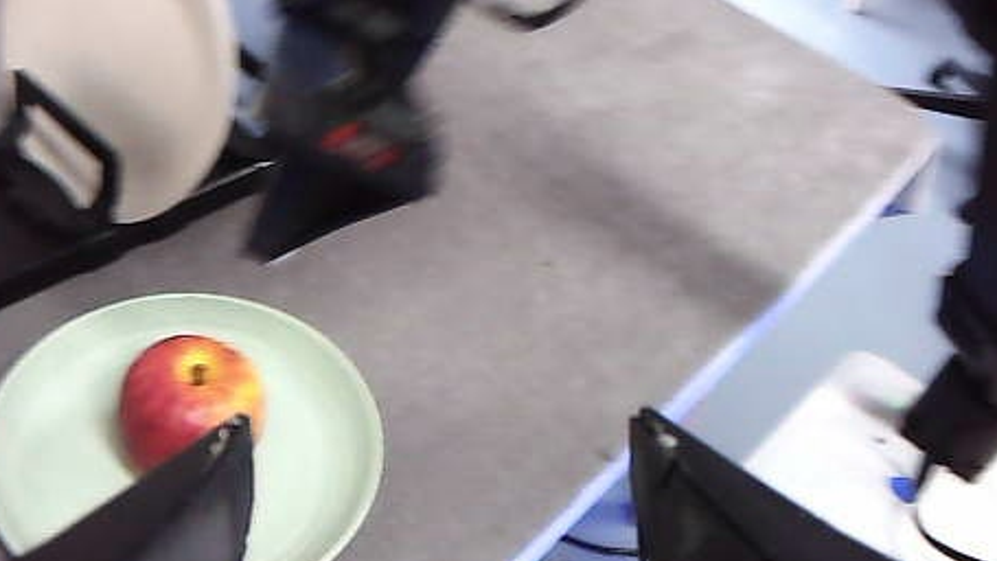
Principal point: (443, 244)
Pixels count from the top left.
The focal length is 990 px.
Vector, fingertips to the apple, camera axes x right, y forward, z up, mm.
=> (-124, 354, -49)
